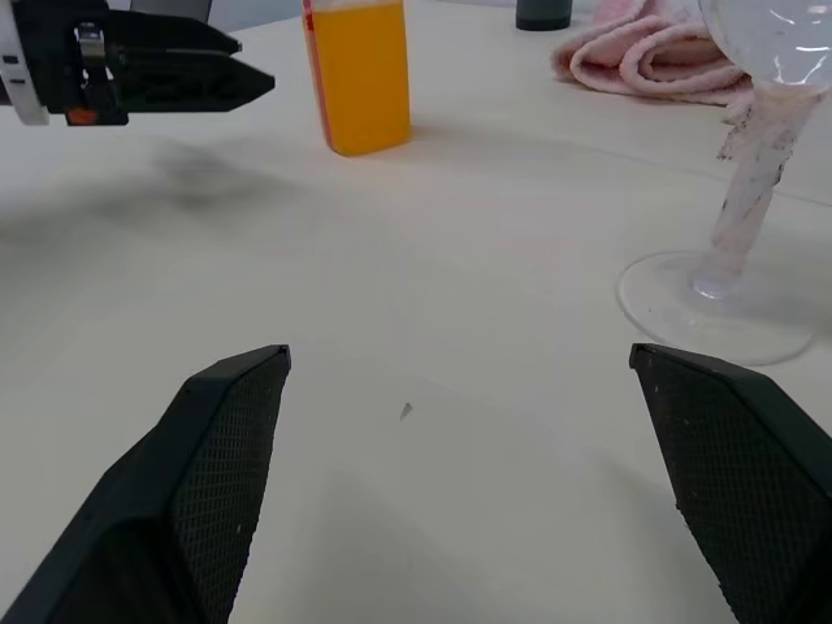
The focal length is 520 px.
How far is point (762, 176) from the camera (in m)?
0.163
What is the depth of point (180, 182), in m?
0.312
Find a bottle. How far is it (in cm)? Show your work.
Location: (356, 46)
Edge pixels: (313, 79), (407, 72)
Size in the image = √((407 − 313)² + (79 − 72)²) = 94 px
Physical size ≈ 6.0 cm
Distance from the camera = focal length × physical size / size in the image = 520 × 6.0 / 94 = 33.2 cm
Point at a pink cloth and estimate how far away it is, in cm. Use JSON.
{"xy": [642, 48], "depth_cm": 36.7}
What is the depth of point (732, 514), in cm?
7.2
